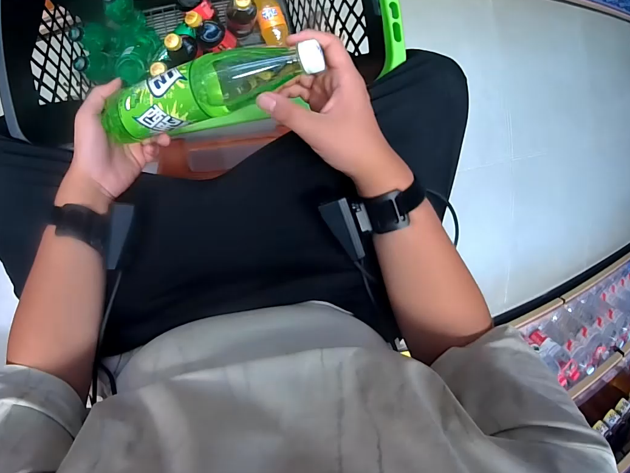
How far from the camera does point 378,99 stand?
0.418 metres

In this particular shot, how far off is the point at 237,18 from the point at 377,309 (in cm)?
58.9

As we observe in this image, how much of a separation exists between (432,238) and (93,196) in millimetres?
339

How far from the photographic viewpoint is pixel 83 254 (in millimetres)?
310

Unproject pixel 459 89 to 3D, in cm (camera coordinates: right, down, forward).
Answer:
(21.7, -20.3, 48.2)

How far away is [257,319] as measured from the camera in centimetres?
33.8

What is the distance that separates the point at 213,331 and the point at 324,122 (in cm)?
20.6

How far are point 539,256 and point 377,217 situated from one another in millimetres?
1330

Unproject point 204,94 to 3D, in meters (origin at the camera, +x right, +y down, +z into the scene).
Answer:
(-0.096, -0.128, 0.308)

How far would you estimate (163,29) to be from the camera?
73.7 centimetres

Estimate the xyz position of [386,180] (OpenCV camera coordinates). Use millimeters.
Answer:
(66, -50, 334)

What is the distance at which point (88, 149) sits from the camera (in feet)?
1.055

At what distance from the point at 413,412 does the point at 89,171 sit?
365mm

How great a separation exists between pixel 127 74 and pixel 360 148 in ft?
1.899

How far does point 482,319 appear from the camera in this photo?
35.5cm

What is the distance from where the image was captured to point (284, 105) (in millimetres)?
301

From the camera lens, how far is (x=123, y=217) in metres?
0.331

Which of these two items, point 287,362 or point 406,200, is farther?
point 406,200

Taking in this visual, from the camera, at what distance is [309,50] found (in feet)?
0.930
